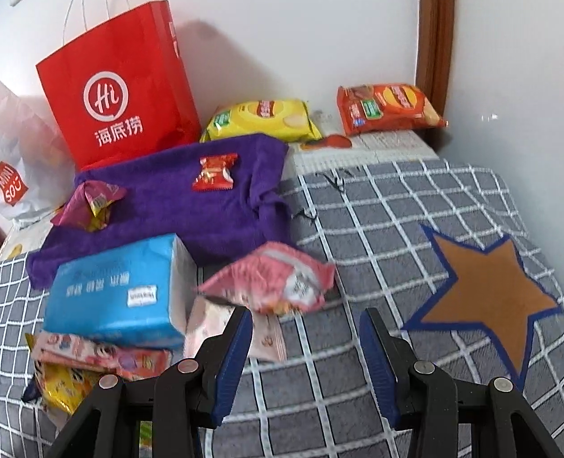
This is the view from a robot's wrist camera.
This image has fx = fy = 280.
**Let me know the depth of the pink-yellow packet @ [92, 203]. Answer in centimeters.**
30.0 cm

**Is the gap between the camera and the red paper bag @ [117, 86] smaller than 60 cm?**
yes

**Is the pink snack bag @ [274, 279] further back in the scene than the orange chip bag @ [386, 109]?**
no

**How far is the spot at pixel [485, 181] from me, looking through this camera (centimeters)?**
32.1 cm

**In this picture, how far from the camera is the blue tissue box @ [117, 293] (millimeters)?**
187 mm

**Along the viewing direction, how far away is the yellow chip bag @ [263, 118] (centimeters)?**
42.0 cm

